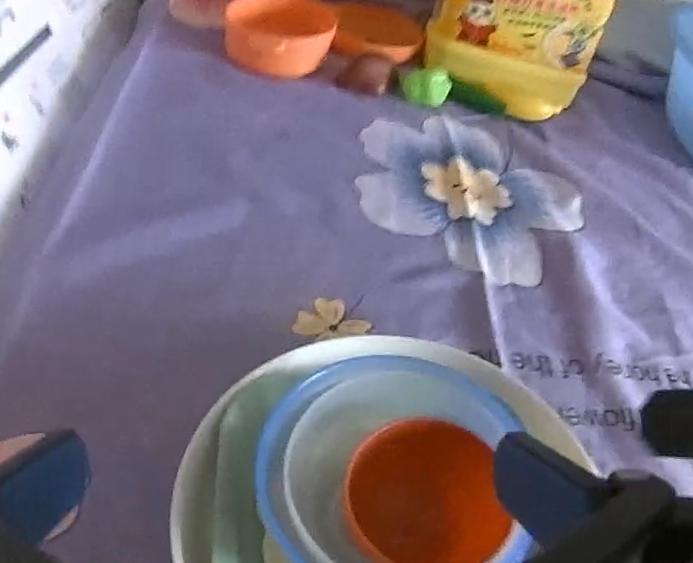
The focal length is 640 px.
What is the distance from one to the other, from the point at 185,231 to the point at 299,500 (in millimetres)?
194

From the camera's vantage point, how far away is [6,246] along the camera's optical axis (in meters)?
0.35

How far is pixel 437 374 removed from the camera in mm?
252

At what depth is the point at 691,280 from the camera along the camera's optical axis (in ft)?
1.39

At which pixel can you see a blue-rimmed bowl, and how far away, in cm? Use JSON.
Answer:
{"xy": [308, 409], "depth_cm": 23.4}

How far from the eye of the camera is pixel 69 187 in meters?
0.36

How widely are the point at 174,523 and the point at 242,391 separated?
0.222ft

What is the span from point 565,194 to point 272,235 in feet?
0.75

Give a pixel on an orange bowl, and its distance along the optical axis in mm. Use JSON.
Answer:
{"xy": [420, 495], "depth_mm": 232}

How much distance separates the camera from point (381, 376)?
0.817ft

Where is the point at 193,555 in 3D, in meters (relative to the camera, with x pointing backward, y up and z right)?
(-0.217, -0.102, -0.055)

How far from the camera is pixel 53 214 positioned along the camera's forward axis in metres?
0.35

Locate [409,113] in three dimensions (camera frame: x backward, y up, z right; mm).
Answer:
(-488, 132, 51)

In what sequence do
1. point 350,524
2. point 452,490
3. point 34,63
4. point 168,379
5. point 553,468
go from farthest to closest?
point 34,63
point 168,379
point 452,490
point 350,524
point 553,468

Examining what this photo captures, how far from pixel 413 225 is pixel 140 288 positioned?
6.79 inches

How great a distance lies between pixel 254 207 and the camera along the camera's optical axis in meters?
0.38

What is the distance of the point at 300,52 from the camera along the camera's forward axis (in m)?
0.47

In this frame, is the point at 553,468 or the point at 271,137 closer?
the point at 553,468

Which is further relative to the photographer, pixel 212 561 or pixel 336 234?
pixel 336 234

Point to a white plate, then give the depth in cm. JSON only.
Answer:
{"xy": [196, 486], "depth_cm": 23.7}

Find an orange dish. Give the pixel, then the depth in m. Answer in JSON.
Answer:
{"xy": [381, 33], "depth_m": 0.544}
